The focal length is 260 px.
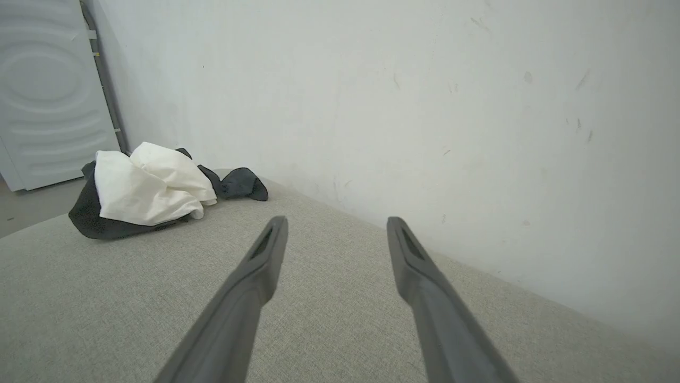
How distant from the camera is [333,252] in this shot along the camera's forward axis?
1.166 feet

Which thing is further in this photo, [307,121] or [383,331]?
[307,121]

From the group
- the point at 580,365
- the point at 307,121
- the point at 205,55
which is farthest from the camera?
the point at 205,55

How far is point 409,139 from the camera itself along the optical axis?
0.485 m

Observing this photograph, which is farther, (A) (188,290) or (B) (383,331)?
(A) (188,290)

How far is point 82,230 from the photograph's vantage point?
33.2 centimetres

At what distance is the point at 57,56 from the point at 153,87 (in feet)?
1.613

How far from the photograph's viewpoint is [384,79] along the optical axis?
1.556ft

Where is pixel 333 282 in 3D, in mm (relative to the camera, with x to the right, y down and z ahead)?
(-5, 107, 303)

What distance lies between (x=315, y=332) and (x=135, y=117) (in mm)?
1453

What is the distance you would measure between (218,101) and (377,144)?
0.549 m

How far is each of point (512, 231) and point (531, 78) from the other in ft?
0.780

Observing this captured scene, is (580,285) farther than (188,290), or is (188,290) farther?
(580,285)

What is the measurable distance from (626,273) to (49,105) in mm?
1908

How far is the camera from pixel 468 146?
42.8 centimetres

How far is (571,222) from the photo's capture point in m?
0.377

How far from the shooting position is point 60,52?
1.048m

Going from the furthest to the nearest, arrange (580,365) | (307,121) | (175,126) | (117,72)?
(117,72), (175,126), (307,121), (580,365)

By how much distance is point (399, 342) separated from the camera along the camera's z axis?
243mm

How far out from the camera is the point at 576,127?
1.111 ft

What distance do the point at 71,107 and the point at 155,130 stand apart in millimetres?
436

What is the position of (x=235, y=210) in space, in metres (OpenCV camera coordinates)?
(-0.170, 0.034, 0.436)

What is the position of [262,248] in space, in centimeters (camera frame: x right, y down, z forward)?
(-2.7, 2.1, 9.3)
